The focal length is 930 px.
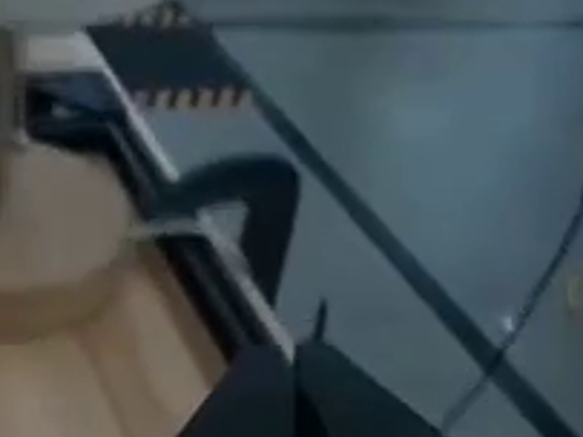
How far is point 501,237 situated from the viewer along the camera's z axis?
2.284 m

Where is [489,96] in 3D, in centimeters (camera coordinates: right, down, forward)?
(59.0, -37.2, 295.3)

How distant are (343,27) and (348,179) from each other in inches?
39.45

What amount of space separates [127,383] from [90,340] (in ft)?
0.110

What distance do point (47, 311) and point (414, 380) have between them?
4.648 ft

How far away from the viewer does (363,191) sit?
232.7cm

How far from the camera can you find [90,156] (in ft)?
1.930

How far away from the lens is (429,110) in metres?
2.785

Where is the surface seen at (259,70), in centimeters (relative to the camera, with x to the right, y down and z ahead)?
(-10.3, -43.6, 277.2)

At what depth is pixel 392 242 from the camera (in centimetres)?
215.8

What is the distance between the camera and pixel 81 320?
0.463 meters

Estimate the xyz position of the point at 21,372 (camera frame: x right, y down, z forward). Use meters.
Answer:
(-0.127, 0.072, 0.426)

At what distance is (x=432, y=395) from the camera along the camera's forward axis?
5.790 feet

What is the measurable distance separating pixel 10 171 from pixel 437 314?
1.588 meters

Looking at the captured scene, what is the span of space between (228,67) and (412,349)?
1.188 m

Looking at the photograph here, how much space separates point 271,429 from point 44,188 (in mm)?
438

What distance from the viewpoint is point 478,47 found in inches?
129.20

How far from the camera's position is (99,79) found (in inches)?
25.12
